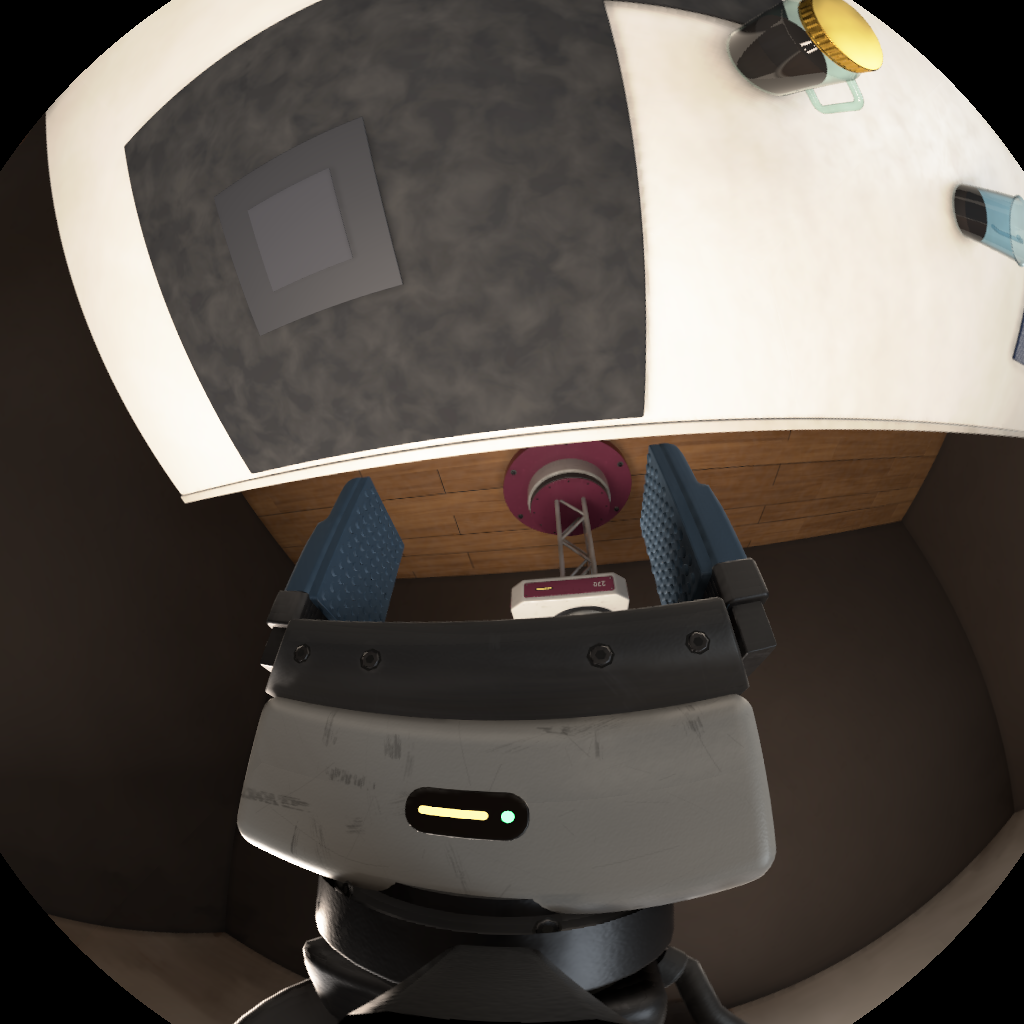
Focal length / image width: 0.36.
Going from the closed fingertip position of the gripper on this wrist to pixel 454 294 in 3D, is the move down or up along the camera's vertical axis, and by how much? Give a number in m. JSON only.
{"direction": "up", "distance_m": 0.219}

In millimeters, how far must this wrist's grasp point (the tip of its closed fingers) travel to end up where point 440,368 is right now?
316

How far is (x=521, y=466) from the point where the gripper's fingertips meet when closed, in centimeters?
138.0

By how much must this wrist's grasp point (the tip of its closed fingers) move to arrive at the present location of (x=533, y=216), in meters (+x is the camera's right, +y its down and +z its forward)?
(0.021, -0.277, 0.143)

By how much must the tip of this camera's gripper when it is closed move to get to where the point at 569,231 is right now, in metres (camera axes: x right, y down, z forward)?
(0.056, -0.266, 0.152)

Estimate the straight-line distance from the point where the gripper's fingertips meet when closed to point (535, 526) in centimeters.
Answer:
161.4

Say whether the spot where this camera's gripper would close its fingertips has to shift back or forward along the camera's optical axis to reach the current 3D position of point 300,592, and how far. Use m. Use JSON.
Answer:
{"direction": "back", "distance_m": 0.045}

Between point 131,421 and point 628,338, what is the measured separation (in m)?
1.872

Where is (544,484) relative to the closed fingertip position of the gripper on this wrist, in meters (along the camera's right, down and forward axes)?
(0.126, -0.102, 1.298)

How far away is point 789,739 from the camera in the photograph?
109.4cm

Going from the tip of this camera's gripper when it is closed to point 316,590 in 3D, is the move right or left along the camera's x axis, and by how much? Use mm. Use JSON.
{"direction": "left", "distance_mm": 52}

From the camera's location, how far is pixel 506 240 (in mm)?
292

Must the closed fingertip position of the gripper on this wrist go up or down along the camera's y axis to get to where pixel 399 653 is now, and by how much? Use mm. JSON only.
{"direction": "down", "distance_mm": 31}

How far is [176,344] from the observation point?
1.126 feet

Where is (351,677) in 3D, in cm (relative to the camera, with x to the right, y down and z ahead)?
(-3.1, 3.2, 6.2)

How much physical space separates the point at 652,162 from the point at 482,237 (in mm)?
192

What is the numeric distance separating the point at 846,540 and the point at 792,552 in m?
0.512

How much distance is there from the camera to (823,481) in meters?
1.519

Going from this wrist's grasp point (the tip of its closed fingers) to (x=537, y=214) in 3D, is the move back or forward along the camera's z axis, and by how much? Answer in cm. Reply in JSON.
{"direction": "forward", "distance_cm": 14.1}

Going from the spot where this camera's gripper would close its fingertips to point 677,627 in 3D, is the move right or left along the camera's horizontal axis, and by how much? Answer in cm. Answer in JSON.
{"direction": "right", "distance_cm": 3.0}
